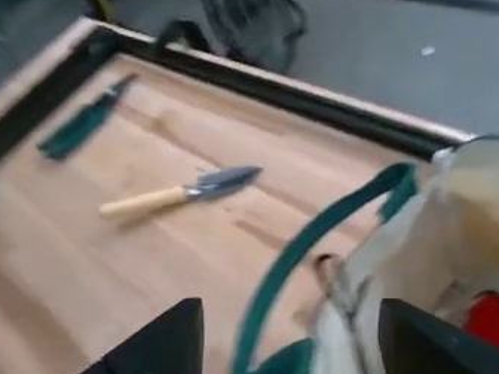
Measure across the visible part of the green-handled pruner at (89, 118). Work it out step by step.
Physical size ≈ 15.9 cm
Edge pixels: (47, 155), (133, 81)
Size in the image = √((133 − 47)² + (155 − 81)²) = 113 px
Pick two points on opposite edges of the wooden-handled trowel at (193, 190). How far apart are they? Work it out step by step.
Physical size ≈ 17.3 cm
Edge pixels: (102, 215), (258, 173)
Size in the image = √((258 − 102)² + (215 − 173)²) = 162 px
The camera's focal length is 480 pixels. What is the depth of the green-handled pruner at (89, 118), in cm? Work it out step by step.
Distance = focal length × physical size ÷ size in the image = 480 × 15.9 ÷ 113 = 67.5 cm
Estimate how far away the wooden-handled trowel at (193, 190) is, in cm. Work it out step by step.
Distance = focal length × physical size ÷ size in the image = 480 × 17.3 ÷ 162 = 51.3 cm
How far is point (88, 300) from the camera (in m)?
0.480
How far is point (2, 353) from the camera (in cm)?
48.1
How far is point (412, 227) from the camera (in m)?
0.244
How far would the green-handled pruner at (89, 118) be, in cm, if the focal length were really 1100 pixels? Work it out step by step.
Distance = focal length × physical size ÷ size in the image = 1100 × 15.9 ÷ 113 = 154.8 cm
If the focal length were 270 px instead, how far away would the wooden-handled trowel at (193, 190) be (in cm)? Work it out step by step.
Distance = focal length × physical size ÷ size in the image = 270 × 17.3 ÷ 162 = 28.8 cm
